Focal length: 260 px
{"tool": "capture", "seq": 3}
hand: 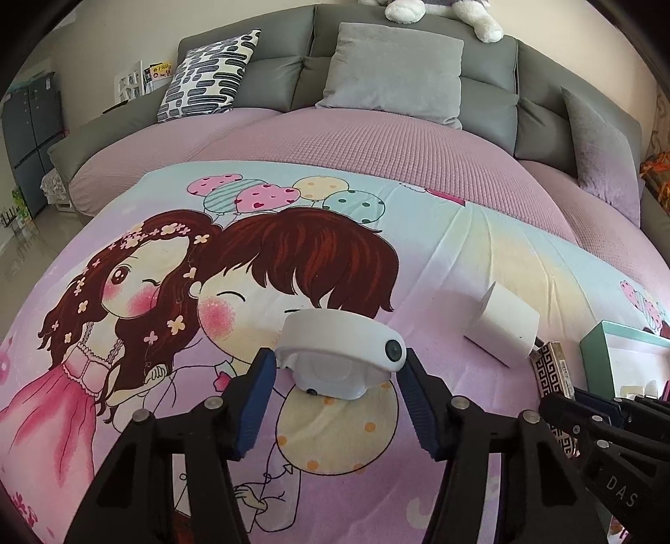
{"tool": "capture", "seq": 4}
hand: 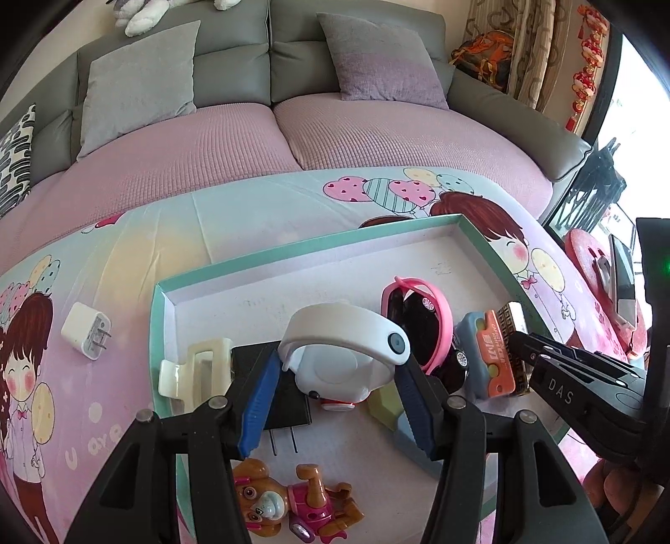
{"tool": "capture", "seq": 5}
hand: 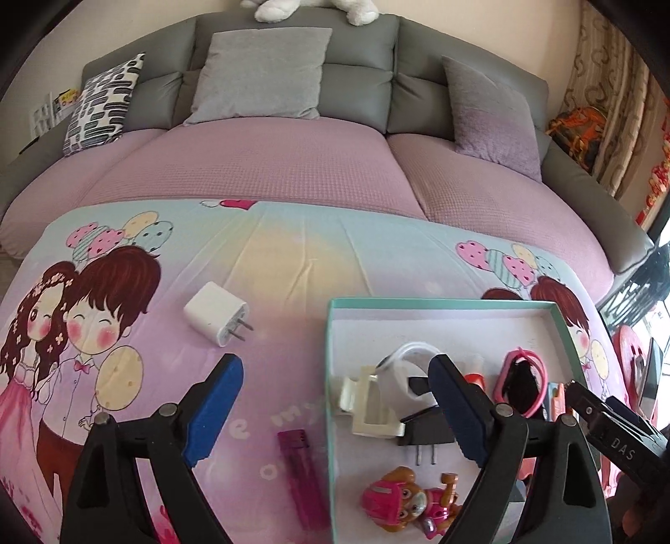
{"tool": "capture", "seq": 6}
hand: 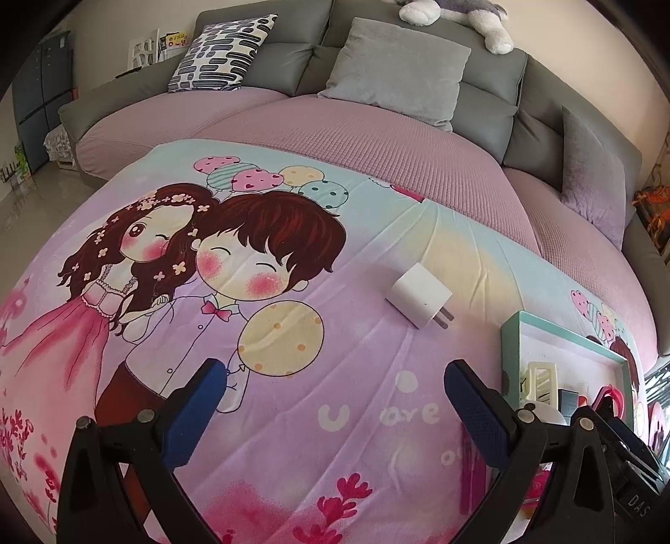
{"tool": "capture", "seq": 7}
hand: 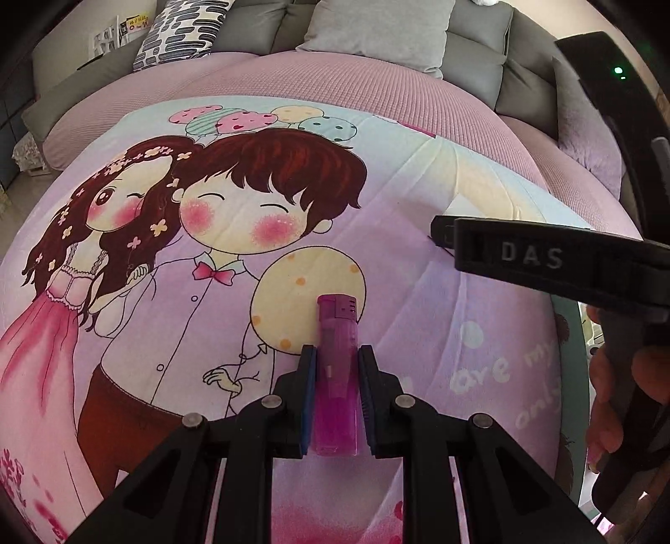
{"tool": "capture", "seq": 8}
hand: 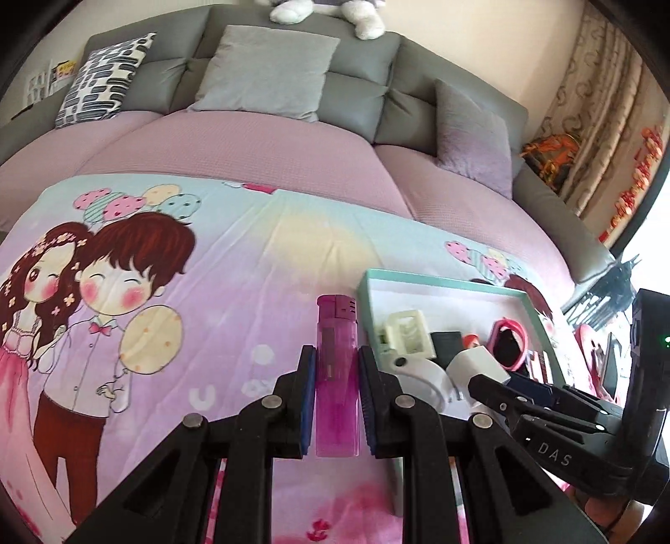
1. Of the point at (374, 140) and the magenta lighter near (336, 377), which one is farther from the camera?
The point at (374, 140)
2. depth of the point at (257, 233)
~28.3 cm
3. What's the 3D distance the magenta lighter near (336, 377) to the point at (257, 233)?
~21.9 cm
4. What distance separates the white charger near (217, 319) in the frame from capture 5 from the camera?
~19.1 cm
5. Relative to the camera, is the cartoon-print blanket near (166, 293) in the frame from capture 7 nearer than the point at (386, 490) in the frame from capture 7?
No
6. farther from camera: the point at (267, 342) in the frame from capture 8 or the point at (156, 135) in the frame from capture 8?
The point at (156, 135) in the frame from capture 8
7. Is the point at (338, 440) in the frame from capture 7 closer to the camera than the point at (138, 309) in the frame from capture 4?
Yes
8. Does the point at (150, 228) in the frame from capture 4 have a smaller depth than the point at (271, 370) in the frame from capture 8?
No
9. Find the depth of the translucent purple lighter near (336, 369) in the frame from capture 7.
~11.1 cm
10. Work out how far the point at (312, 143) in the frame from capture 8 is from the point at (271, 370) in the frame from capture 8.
~53.7 cm
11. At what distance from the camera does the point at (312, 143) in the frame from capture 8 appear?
~54.2 cm
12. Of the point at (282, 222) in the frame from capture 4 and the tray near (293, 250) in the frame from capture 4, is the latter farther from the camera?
No
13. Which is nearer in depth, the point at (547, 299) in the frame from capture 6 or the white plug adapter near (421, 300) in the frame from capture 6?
The white plug adapter near (421, 300) in the frame from capture 6
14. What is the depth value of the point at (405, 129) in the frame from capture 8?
~79.9 cm
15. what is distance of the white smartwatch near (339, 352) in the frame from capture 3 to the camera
~9.7 cm
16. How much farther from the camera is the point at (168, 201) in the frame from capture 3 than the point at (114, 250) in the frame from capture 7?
10.3 cm
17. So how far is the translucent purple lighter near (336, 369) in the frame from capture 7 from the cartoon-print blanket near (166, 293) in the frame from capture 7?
~10.4 cm
